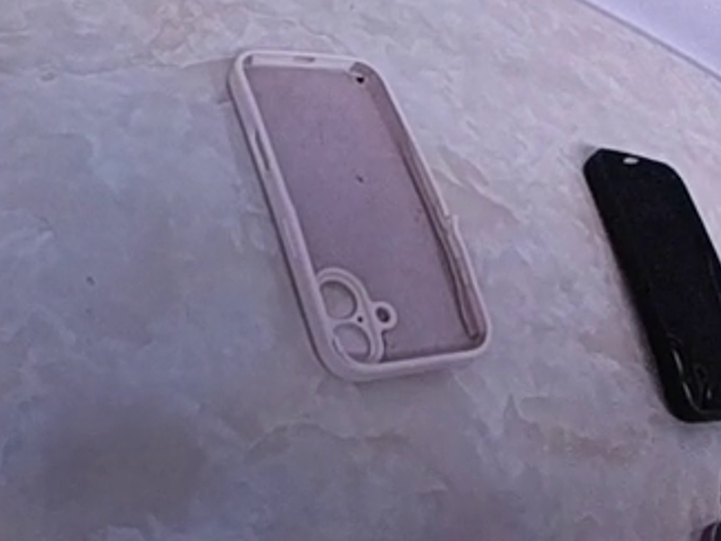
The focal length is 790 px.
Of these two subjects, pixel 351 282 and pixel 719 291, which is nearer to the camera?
pixel 351 282

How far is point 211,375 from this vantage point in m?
0.258

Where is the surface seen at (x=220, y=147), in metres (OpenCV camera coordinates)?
(-0.055, -0.050, 0.309)

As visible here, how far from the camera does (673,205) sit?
419 mm

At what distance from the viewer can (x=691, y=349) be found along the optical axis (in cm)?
37.5

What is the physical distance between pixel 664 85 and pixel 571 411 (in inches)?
11.56

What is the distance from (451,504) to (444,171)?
155 mm

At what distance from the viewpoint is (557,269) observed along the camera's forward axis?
1.180 feet

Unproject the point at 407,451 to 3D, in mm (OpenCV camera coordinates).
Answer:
(17, 64, 276)

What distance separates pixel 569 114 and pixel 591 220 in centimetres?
7.5

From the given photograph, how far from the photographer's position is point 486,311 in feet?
1.073

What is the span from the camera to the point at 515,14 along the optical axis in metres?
0.463

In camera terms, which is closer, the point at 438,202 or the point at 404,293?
the point at 404,293

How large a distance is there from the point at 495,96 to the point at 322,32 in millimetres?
98

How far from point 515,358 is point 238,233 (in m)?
0.124

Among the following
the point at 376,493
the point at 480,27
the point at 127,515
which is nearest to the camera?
the point at 127,515

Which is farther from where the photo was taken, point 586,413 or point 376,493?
point 586,413

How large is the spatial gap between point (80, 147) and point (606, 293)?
0.247 metres

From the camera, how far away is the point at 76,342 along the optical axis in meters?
0.242

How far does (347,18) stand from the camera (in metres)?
0.388

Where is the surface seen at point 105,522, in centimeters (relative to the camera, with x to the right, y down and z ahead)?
(-7.6, 7.5, 21.7)

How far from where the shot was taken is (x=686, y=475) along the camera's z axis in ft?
1.099

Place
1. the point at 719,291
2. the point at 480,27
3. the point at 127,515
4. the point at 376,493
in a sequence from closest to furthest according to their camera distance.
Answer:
1. the point at 127,515
2. the point at 376,493
3. the point at 719,291
4. the point at 480,27
